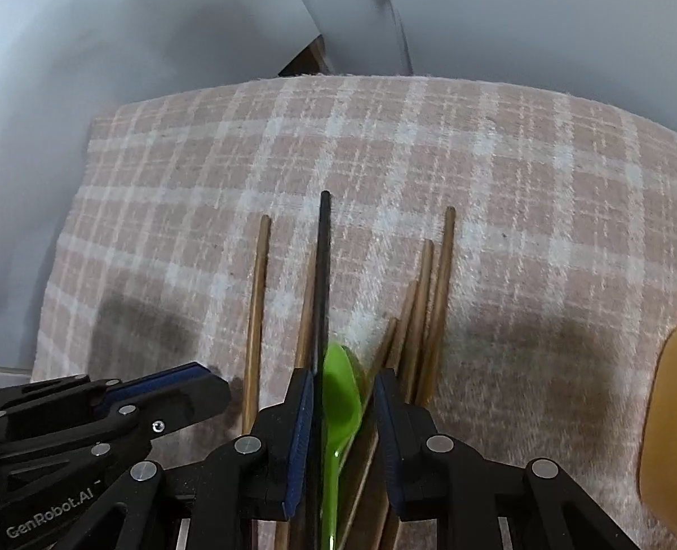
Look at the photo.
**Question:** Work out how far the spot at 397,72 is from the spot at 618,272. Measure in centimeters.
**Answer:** 36.0

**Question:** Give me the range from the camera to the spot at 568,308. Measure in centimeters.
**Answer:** 11.5

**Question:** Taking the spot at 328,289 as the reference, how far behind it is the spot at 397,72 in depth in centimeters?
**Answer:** 22.0

